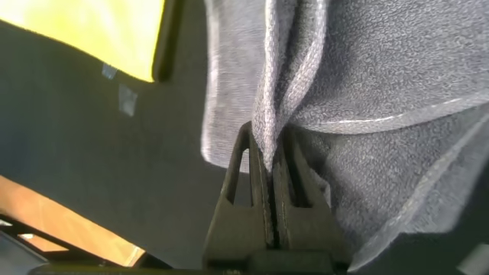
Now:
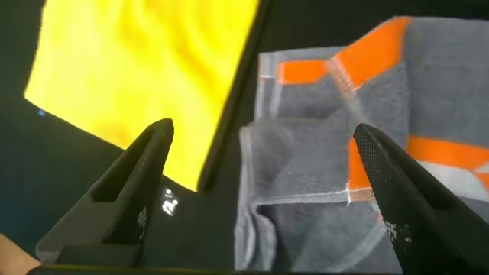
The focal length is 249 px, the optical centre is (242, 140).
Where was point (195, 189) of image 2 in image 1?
[150, 79]
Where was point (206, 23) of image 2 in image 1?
out of view
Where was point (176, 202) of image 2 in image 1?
[135, 98]
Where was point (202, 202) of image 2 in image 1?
[162, 93]
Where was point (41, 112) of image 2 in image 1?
out of view
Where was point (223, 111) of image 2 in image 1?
out of view
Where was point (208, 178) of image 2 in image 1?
[164, 66]
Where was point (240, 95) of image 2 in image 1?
out of view
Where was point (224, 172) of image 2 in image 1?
[181, 56]
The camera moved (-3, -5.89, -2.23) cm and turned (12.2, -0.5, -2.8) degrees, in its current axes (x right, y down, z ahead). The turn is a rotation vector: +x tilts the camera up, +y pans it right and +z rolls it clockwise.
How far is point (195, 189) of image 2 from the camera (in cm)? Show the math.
Same point in image 1: (150, 79)
Lens distortion: small
Corrected for the turn = (150, 79) rotated by (-12.2, 0.5, 2.8) degrees = (157, 129)
Shift in y = 129 - 189 = -60 px
Pixels from centre = 129 - 140 = -11 px
Depth = (focal length * move down - pixels from centre * move ahead) / shift = (249 * (-5.89) - (-11) * (-2.23)) / (-60) = (-1466.61 - 24.53) / (-60) = -1491.14 / (-60) = 24.9 cm
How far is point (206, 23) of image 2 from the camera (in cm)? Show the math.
Same point in image 1: out of view, so can't triangulate
Estimated depth ~ 23.1 cm
